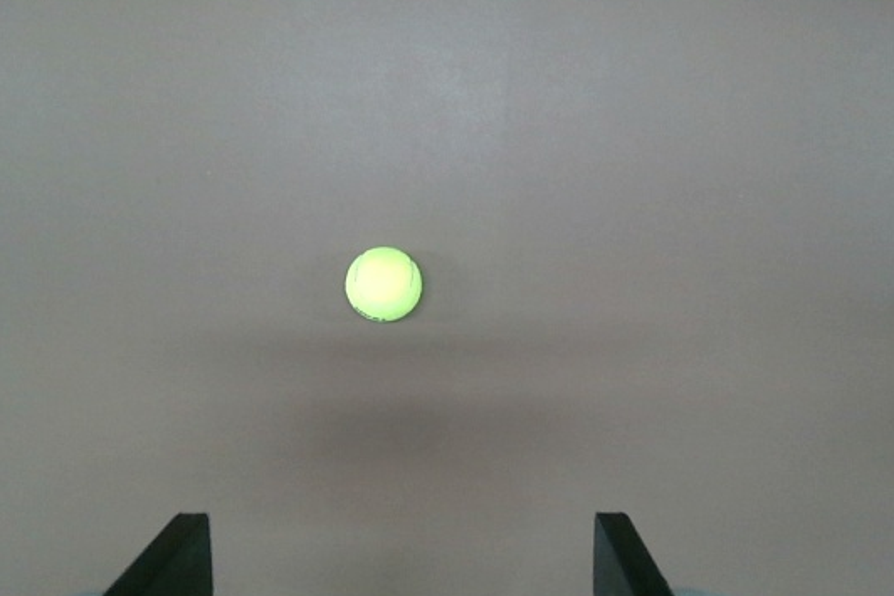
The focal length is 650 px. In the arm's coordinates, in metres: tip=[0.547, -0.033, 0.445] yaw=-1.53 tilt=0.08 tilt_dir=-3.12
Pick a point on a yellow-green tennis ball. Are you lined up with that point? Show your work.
Yellow-green tennis ball: at (382, 277)
Going straight down, the gripper lands at: (435, 264)
Offset right in the image ≈ -0.044 m
Offset up in the image ≈ -0.003 m
Image right, in the arm's axes = (cos(yaw), sin(yaw)) = (cos(-1.53), sin(-1.53)) = (0.041, -0.999)
Image up, in the arm's axes = (-sin(yaw), cos(yaw)) = (0.999, 0.041)
Move = offset right · image right + offset up · image up = -0.044 · (0.041, -0.999) + (-0.003) · (0.999, 0.041) = (-0.005, 0.044) m
New position = tip + move = (0.547, -0.033) + (-0.005, 0.044) = (0.542, 0.011) m
Distance to move = √((-0.005)² + 0.044²) = 0.044 m
Lined up (within 0.02 m)? 0.044 ≥ 0.02, so no
